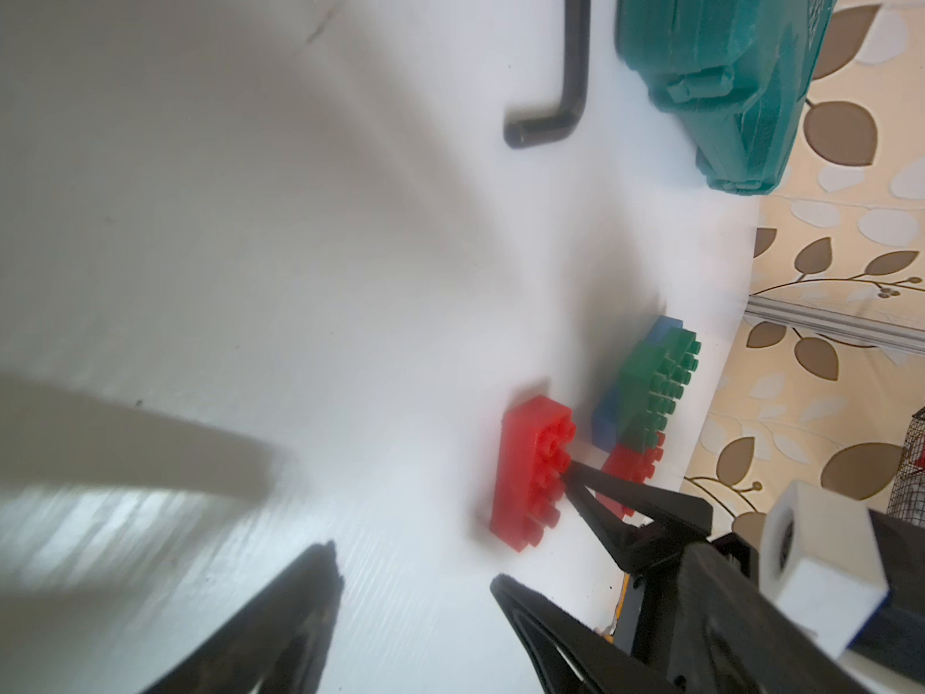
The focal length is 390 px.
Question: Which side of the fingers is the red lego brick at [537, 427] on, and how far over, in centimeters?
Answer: Should be 1.2 centimeters right.

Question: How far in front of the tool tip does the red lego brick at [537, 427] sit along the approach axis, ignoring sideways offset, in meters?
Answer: 0.075 meters ahead.

